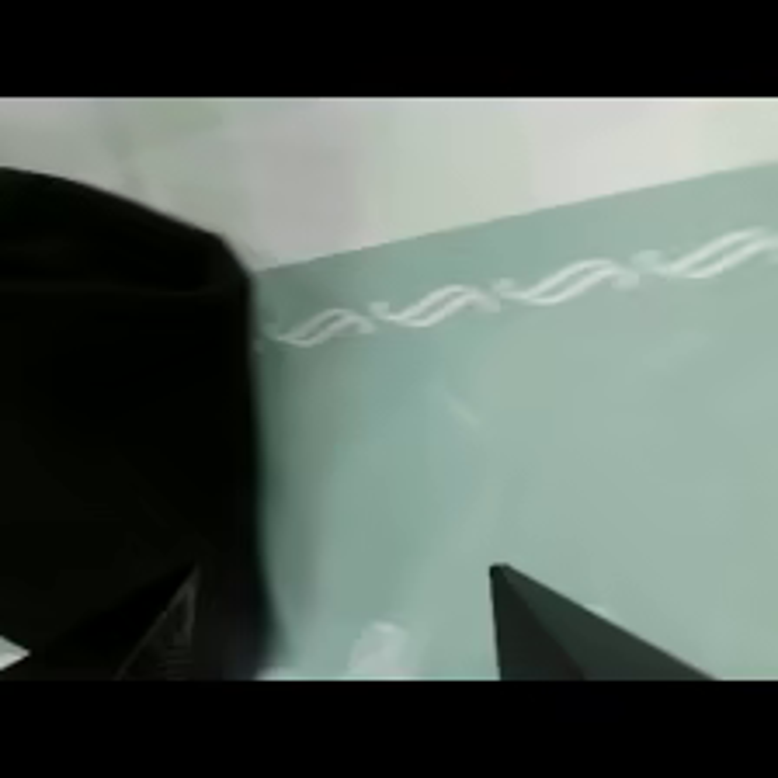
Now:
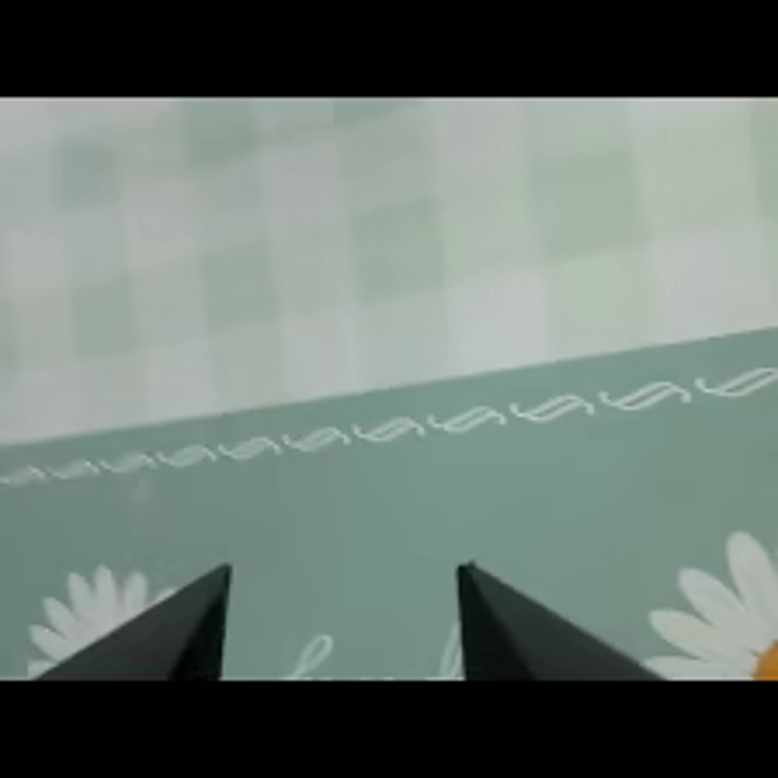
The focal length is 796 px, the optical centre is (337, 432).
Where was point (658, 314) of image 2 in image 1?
out of view
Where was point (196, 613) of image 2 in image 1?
on the gripper
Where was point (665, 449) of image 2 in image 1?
out of view
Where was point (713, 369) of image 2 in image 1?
out of view
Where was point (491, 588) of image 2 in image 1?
on the gripper
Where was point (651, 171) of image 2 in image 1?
out of view
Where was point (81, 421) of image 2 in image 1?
out of view
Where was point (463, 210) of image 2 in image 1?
out of view
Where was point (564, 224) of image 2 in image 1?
out of view
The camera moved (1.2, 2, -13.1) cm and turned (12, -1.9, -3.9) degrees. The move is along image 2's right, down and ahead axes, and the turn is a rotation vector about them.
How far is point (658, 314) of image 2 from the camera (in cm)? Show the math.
Match in image 1: out of view, so can't triangulate
Depth by eye ~ 30.5 cm
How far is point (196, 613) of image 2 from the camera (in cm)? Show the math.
Match in image 1: it moves with the camera, so can't triangulate
Depth by eye ~ 16.1 cm
